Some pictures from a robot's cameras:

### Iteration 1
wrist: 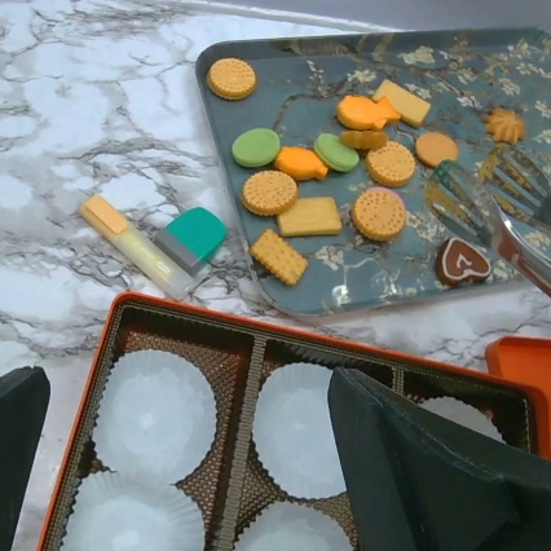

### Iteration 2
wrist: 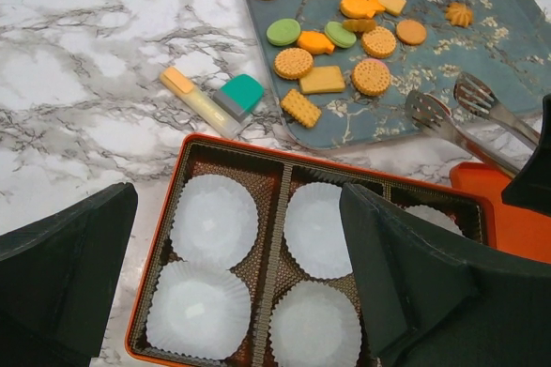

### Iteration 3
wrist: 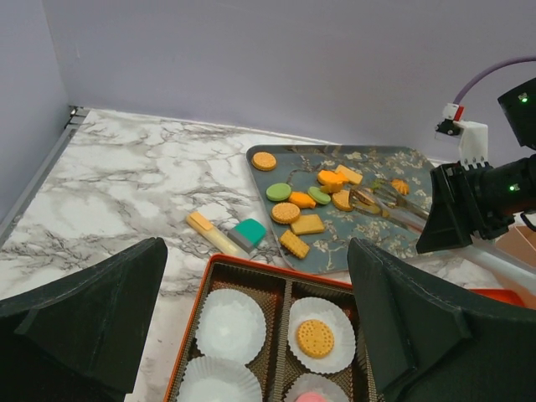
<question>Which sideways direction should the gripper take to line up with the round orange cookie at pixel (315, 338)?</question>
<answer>Right.</answer>
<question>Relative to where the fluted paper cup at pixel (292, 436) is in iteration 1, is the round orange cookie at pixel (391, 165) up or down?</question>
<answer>Up.</answer>
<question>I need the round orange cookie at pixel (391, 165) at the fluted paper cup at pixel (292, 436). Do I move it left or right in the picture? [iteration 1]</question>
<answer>Left.</answer>
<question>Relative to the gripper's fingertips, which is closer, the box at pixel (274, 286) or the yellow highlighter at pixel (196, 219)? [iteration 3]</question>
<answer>The box.</answer>
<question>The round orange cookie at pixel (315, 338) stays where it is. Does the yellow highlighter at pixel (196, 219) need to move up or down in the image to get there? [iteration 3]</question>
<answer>Down.</answer>
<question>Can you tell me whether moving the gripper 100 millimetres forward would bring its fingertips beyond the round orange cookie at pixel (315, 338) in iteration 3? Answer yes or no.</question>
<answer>Yes.</answer>
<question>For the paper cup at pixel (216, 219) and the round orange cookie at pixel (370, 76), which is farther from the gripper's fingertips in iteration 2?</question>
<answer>The round orange cookie.</answer>
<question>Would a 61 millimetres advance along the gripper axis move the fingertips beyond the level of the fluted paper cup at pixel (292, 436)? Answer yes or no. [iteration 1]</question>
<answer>No.</answer>
